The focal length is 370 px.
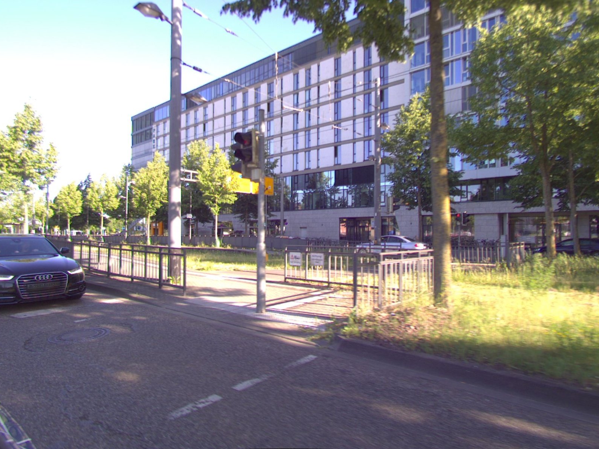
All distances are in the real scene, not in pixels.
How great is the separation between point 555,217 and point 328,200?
2546cm

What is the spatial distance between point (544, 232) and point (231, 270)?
117 ft

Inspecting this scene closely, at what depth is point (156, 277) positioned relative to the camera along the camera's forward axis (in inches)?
416

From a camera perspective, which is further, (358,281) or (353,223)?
(353,223)

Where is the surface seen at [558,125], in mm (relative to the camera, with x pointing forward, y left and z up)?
(13859, -9414, 3506)

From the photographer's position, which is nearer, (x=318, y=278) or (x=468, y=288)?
(x=468, y=288)

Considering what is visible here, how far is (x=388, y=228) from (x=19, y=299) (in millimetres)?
40792

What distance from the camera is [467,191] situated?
29.5m

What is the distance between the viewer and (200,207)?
1774 inches

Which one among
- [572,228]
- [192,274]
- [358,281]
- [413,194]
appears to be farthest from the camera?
[572,228]

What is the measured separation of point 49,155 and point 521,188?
28.0 m

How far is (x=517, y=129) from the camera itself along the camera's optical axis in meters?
14.5

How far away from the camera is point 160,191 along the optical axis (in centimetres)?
3273

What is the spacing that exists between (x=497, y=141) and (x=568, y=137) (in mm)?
2358

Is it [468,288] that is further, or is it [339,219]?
[339,219]

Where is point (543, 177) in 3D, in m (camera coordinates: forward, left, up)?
(23.77, -15.24, 2.86)

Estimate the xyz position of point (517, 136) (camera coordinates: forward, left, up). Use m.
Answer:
(13.70, -7.88, 3.12)

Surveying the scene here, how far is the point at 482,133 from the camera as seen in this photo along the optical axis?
14.6m

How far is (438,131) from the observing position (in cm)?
513

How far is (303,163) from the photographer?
53.7m

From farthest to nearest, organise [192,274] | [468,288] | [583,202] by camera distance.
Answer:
[583,202] > [192,274] > [468,288]

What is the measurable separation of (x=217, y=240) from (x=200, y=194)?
2145cm

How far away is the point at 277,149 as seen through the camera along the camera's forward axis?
57090mm
